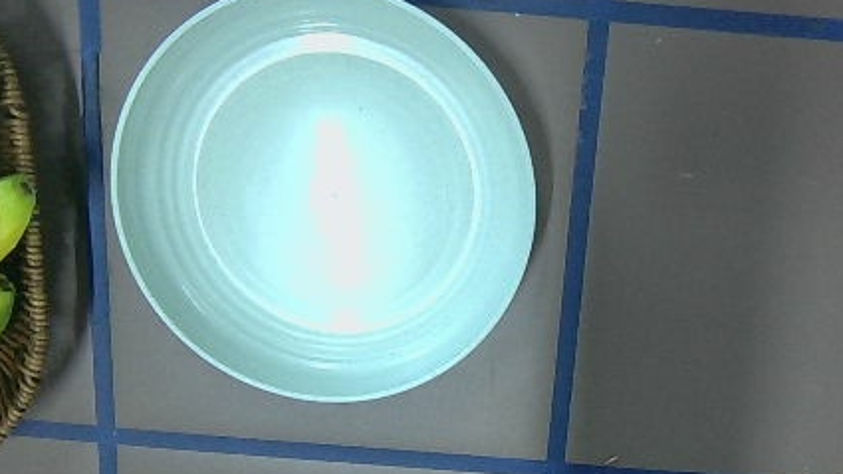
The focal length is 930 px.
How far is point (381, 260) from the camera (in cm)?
45.4
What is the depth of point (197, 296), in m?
0.45
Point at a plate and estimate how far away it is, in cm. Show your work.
Pixel: (322, 177)
Opposite edges: (112, 190), (534, 190)
Size in the image = 534 - 112 = 422 px
Actual size ≈ 19.6 cm
Depth = focal length · actual size / size in the image = 930 · 19.6 / 422 = 43.2 cm
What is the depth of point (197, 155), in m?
0.44
